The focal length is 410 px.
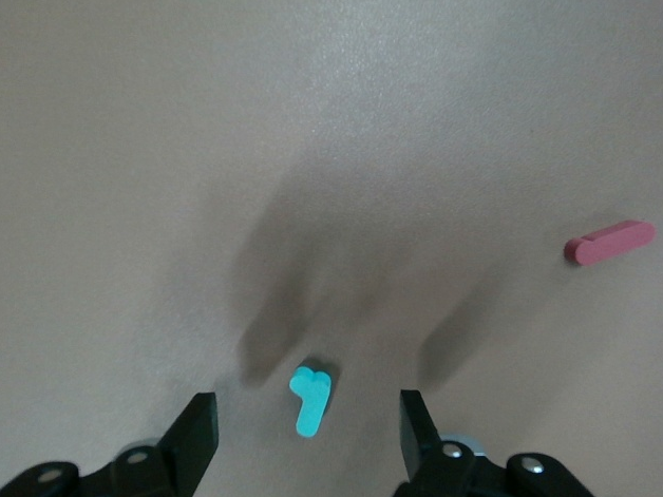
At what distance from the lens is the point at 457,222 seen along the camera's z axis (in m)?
0.152

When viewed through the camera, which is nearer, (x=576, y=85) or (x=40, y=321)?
(x=576, y=85)

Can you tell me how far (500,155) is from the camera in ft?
0.482

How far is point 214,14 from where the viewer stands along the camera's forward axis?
0.143 metres

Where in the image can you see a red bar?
[609, 242]

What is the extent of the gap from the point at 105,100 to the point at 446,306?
0.488ft

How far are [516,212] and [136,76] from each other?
0.483 ft

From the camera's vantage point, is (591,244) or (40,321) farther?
(40,321)

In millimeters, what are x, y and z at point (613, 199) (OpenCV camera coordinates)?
(103, -18, 148)

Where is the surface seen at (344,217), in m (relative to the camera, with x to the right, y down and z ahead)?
(0.005, -0.011, 0.154)

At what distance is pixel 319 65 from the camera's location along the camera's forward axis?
0.145 m

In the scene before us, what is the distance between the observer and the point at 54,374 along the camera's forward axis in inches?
6.72

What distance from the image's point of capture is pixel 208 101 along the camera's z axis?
0.487 feet

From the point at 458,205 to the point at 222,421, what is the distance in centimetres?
13.0

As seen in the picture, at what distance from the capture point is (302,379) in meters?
0.159

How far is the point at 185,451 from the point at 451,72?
0.498 ft

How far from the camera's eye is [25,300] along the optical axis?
0.165 meters
